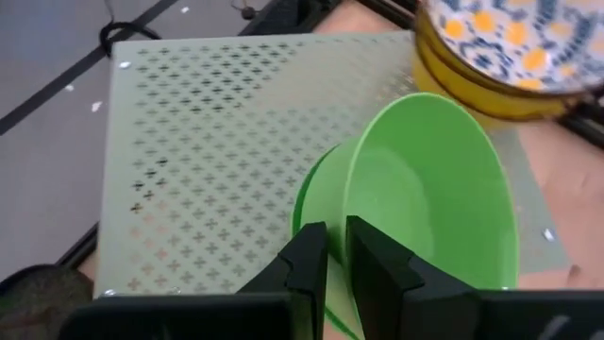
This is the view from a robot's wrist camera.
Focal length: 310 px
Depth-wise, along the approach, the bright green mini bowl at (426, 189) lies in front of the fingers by 2.4 inches.
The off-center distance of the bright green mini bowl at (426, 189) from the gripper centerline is 2.3 inches right.
